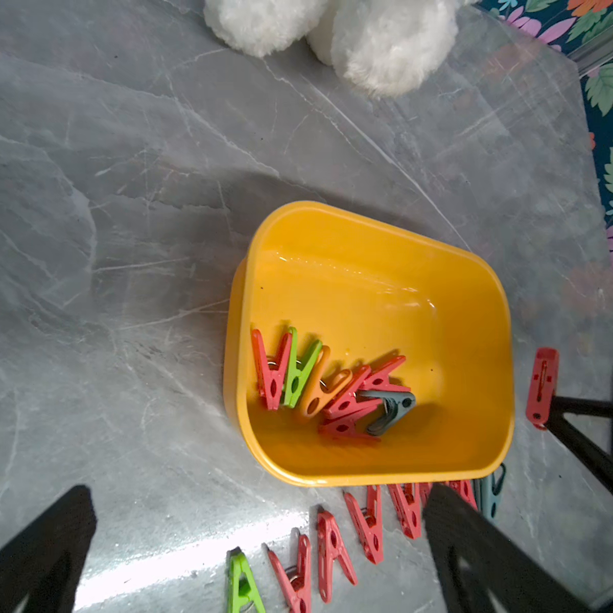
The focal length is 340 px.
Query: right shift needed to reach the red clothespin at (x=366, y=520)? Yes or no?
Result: yes
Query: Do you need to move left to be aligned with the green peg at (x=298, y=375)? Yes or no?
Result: no
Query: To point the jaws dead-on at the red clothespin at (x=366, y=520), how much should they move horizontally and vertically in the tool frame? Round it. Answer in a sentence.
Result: The alignment correction needed for the red clothespin at (x=366, y=520) in the gripper's frame is 0.08 metres to the right and 0.18 metres down.
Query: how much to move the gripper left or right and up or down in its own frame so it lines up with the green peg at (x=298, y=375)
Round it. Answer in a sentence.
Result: The alignment correction needed for the green peg at (x=298, y=375) in the gripper's own frame is 0.02 metres to the right and 0.07 metres down.
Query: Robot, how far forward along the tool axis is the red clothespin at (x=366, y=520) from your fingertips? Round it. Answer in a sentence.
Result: In the gripper's forward direction, the gap from the tips to the red clothespin at (x=366, y=520) measures 0.11 metres.
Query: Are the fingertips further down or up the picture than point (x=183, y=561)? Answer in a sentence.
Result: The fingertips are further up in the picture.
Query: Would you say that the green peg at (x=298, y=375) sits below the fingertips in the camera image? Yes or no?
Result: No.
